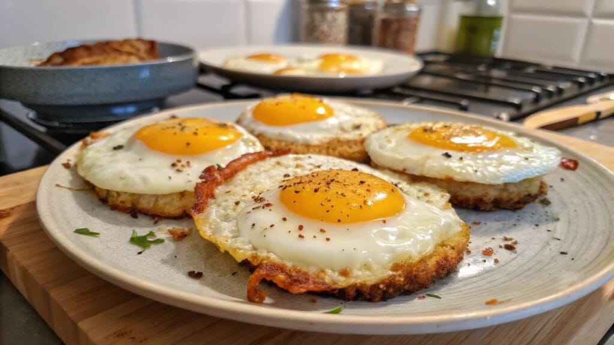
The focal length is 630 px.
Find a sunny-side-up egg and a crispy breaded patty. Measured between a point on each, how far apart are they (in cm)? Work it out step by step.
Sunny-side-up egg: pixel (332, 227), depth ≈ 21.8 cm
Crispy breaded patty: pixel (363, 290), depth ≈ 20.4 cm
Offset across the image ≈ 2.1 cm
Depth offset = 21.8 - 20.4 = 1.4 cm
Distance = √(offset across the image² + depth offset²) = √(2.1² + 1.4²) = 2.5 cm
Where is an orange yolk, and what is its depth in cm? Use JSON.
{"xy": [342, 197], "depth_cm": 22.7}
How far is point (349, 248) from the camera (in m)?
0.211
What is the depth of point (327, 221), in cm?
22.0
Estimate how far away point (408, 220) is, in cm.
22.7
